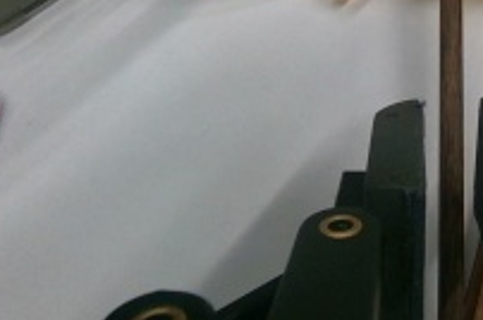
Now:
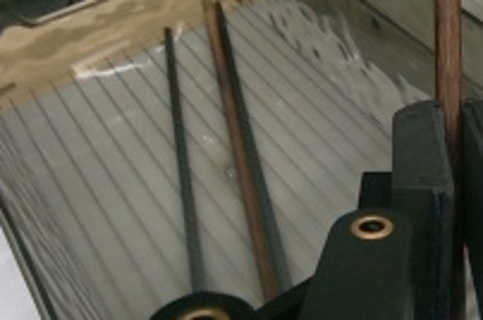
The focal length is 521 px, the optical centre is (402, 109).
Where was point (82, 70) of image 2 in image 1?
out of view
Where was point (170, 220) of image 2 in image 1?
out of view
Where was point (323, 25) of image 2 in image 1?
out of view
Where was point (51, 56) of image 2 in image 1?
out of view
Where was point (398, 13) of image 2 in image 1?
out of view
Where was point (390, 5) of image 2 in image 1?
out of view
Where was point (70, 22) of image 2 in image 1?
out of view
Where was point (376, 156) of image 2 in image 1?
out of view
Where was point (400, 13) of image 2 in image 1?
out of view
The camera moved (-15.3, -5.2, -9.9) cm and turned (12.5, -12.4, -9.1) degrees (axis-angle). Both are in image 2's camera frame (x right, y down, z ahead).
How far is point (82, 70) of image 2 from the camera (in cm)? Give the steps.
Same point in image 1: out of view, so can't triangulate
Estimated depth ≈ 28.9 cm
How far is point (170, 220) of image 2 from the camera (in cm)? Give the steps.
Same point in image 1: out of view, so can't triangulate
Estimated depth ≈ 23.6 cm
